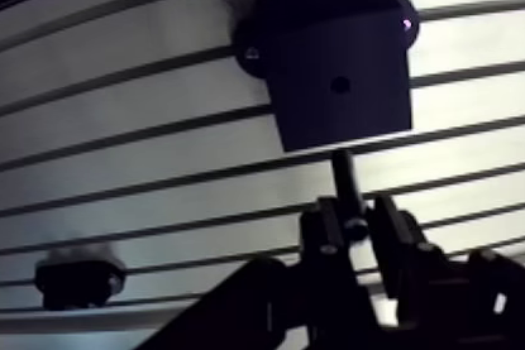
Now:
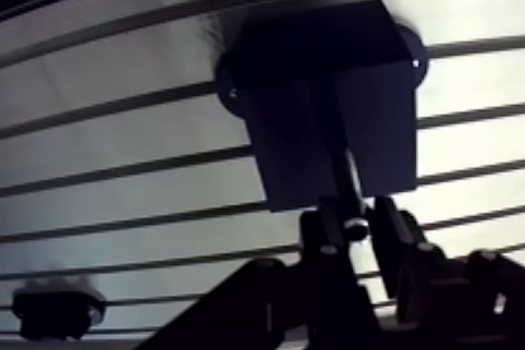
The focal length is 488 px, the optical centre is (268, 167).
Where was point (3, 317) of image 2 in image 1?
[25, 293]
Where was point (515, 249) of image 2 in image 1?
[507, 211]
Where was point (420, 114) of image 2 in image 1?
[412, 73]
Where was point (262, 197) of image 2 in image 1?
[278, 154]
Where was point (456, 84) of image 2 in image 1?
[444, 44]
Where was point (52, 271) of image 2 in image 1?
[74, 239]
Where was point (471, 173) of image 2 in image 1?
[465, 131]
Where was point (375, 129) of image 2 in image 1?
[373, 72]
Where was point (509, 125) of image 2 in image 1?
[497, 84]
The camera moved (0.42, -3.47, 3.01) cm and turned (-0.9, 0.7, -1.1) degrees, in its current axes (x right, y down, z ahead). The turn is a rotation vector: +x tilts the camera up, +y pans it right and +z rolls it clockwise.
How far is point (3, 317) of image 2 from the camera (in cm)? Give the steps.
Same point in image 1: (25, 293)
Lens distortion: too large to triangulate
Depth by eye ~ 45.2 cm
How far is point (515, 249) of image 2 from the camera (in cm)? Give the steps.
Same point in image 1: (507, 211)
Lens distortion: too large to triangulate
Depth by eye ~ 38.2 cm
